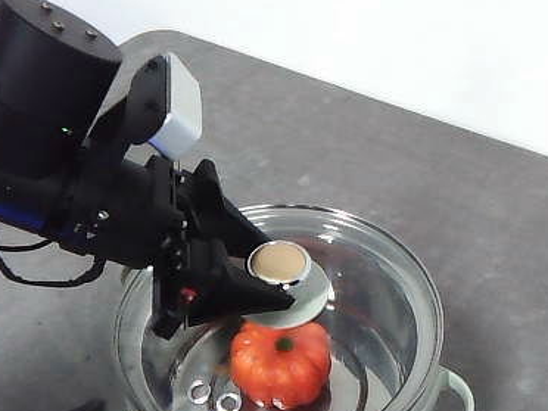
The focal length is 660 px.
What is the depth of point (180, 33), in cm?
107.2
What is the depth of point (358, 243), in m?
0.54
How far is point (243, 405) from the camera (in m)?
0.54
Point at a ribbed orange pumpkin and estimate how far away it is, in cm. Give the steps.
Position in the image: (280, 360)
Edge pixels: (229, 366), (330, 366)
Size in pixels = 330 − 229 = 101 px
Physical size ≈ 8.1 cm
Depth = focal length × physical size / size in pixels = 660 × 8.1 / 101 = 52.9 cm
